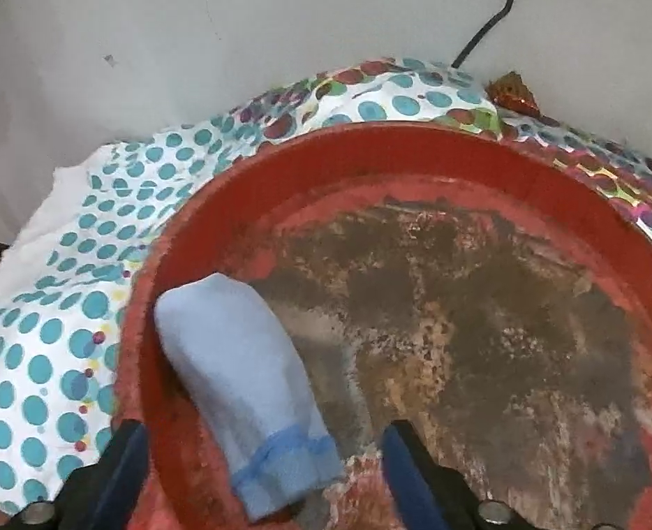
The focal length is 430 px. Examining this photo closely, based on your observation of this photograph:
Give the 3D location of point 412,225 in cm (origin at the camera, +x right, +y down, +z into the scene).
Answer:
(5.5, -2.5, 27.0)

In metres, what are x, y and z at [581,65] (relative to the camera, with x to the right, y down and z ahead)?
(0.286, -0.224, 0.377)

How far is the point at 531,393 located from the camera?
0.637ft

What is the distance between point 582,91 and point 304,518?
492 mm

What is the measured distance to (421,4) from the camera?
1.268ft

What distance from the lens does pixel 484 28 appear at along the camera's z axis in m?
0.384

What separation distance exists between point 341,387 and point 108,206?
16.98 inches

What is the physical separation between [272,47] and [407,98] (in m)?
0.202

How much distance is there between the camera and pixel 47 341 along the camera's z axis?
0.978ft

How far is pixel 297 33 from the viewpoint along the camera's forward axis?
0.442 meters

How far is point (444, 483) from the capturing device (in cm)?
8.5

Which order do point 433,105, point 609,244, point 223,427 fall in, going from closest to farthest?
point 223,427, point 609,244, point 433,105

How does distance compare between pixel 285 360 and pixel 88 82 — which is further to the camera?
pixel 88 82

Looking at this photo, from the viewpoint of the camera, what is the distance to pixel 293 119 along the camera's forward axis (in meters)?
0.387

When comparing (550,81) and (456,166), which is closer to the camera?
(456,166)

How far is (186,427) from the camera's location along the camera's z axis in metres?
0.160

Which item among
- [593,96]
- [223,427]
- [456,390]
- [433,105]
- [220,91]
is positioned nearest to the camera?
[223,427]

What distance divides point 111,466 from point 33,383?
28.4 centimetres

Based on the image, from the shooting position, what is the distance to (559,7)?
0.340 m

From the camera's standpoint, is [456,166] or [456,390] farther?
[456,166]

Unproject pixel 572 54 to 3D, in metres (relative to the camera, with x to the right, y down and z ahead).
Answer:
(0.273, -0.233, 0.371)

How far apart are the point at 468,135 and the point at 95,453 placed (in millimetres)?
369

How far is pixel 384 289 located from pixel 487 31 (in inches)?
13.30
